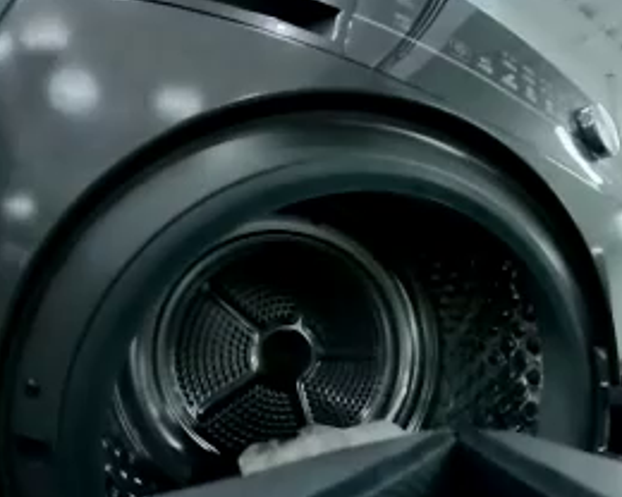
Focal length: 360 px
<question>Range to the spot at pixel x=173, y=440? Report lengths in centimeters. Leave out the unit.</question>
<answer>57.9</answer>
<question>Which sits in front relative to the camera, the spot at pixel x=197, y=89 or the spot at pixel x=383, y=173?</question>
<answer>spot at pixel x=197, y=89</answer>
<question>Next: the spot at pixel x=156, y=72 or the spot at pixel x=383, y=185, which is closer to the camera?</question>
<answer>spot at pixel x=156, y=72</answer>
<question>Compare the depth of the spot at pixel x=407, y=82 and the spot at pixel x=587, y=84; which is closer to the camera?</question>
<answer>spot at pixel x=407, y=82</answer>
